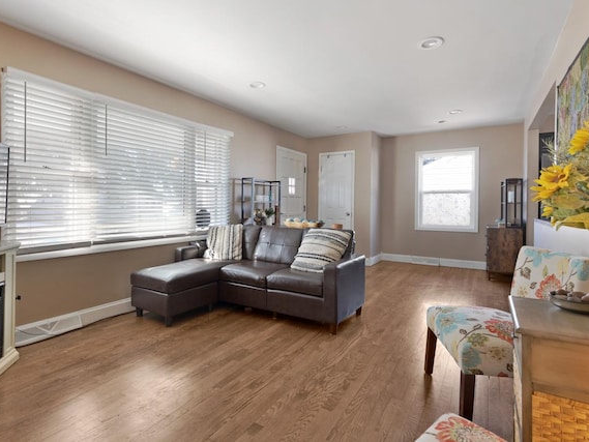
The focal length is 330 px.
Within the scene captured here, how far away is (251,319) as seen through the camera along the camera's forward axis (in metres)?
3.28

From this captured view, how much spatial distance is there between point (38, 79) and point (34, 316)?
2.00m

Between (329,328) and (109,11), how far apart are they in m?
3.12

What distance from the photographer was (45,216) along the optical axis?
9.31ft

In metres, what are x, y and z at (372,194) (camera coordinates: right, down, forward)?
(1.47, -0.51, 6.19)

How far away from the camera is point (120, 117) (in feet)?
11.1

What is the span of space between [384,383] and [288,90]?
3335mm

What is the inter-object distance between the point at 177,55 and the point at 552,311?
133 inches

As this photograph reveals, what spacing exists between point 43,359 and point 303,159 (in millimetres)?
5276

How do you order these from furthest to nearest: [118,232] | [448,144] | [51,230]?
[448,144], [118,232], [51,230]

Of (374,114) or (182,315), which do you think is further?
(374,114)

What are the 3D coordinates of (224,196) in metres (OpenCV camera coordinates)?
(-1.02, -0.36, 4.73)

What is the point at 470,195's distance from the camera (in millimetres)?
5957

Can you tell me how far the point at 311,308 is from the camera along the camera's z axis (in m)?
3.00

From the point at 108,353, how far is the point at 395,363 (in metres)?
2.17

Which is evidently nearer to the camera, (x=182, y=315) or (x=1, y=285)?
(x=1, y=285)

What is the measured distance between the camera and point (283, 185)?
6054 millimetres

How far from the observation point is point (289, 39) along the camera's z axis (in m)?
2.79

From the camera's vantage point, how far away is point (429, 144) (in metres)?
6.26

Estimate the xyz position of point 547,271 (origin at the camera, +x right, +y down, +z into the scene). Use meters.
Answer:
(1.30, 0.26, 1.69)

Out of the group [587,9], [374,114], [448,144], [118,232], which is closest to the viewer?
[587,9]

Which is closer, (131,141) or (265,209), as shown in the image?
(131,141)

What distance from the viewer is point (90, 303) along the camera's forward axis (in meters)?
3.17
